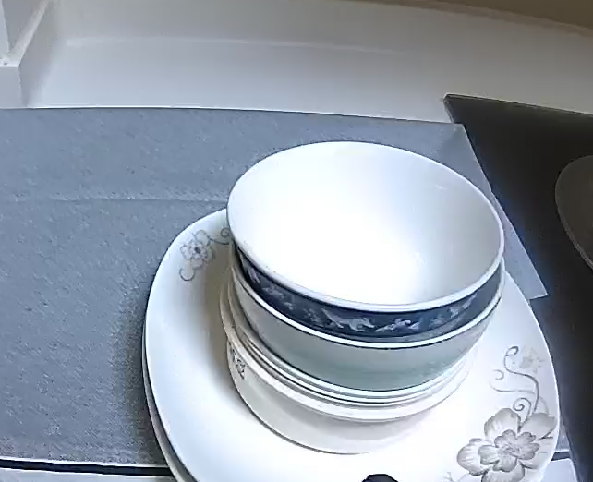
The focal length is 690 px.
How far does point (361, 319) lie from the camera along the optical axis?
0.255 meters

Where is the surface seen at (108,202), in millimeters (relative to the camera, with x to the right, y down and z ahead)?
(-123, -26, 450)

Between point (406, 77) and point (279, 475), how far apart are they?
1.407 ft

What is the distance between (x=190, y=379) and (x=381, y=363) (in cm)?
9.8

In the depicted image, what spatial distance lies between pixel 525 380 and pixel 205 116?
1.014 ft

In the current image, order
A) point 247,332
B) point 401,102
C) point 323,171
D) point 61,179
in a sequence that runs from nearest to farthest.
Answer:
1. point 247,332
2. point 323,171
3. point 61,179
4. point 401,102

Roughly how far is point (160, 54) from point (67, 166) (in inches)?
7.40

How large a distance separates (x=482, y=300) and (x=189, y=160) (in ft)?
0.907

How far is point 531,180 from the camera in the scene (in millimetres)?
535

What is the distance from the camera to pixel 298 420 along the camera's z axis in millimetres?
303

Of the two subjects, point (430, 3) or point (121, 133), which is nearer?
point (121, 133)

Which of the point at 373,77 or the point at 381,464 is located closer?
the point at 381,464

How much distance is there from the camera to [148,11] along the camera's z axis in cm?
61.3

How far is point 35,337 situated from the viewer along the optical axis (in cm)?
36.2

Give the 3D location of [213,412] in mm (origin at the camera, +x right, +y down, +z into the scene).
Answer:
(-37, 78, 311)

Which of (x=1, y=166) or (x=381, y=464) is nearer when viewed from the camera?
(x=381, y=464)

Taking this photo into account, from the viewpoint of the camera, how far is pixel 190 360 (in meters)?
0.325

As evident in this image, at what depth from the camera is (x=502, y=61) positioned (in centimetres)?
67.0

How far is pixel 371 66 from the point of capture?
636mm

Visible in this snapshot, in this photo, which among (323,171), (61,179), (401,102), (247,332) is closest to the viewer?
(247,332)

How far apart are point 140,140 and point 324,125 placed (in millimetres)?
140

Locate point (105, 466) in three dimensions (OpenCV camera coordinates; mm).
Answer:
(-90, 108, 315)

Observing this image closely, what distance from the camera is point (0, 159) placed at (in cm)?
46.9
